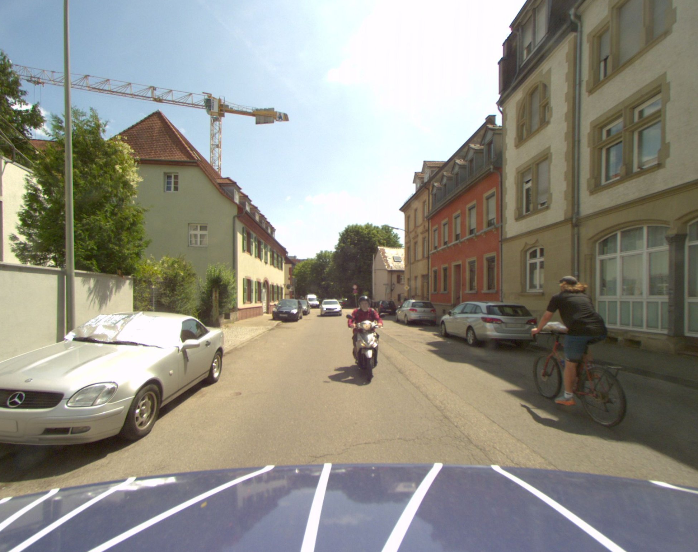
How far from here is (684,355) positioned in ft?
28.0

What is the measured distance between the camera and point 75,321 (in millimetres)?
6472

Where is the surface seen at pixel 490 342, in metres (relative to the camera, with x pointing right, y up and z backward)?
(4.06, -1.98, -9.70)

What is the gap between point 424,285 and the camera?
3058 cm

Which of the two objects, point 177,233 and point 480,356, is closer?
point 480,356

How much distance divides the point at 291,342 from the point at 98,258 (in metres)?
6.82

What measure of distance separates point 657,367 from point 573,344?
5767mm

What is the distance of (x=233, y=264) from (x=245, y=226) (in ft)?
10.6

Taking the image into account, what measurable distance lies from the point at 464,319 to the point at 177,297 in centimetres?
987

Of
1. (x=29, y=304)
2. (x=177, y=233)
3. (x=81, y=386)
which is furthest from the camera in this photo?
(x=177, y=233)

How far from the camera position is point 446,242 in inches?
985

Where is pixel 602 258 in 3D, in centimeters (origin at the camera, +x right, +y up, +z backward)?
(832, 53, -1153)

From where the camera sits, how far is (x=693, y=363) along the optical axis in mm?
8124

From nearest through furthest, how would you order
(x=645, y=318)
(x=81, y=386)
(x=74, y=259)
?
(x=81, y=386), (x=74, y=259), (x=645, y=318)

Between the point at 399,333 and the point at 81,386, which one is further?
the point at 399,333

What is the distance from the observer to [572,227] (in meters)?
11.9

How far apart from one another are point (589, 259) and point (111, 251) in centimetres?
1416

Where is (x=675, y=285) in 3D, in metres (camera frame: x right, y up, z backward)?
(8.09, -0.28, -8.74)

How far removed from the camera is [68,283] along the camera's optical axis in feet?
20.2

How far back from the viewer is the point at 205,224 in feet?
64.8

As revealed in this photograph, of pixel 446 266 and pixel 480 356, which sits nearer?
pixel 480 356

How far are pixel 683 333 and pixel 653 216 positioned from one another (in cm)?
309

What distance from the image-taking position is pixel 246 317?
21383mm
